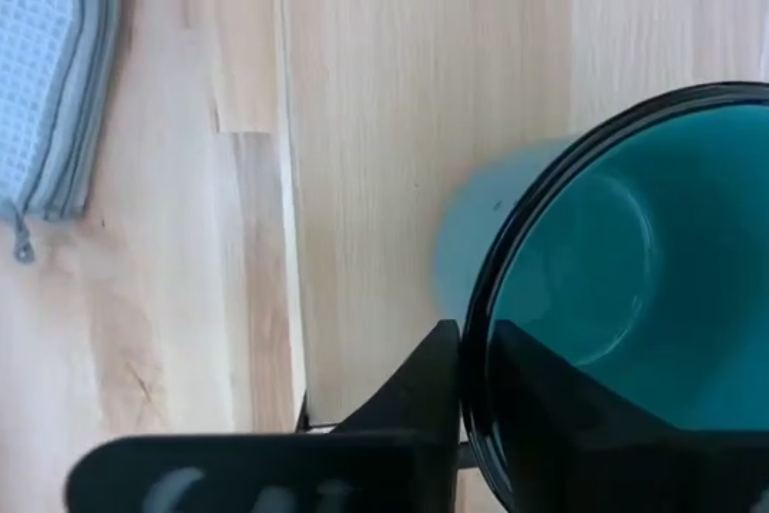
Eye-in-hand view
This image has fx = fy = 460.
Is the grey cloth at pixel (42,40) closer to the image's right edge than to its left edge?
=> no
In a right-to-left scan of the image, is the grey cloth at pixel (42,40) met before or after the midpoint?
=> after
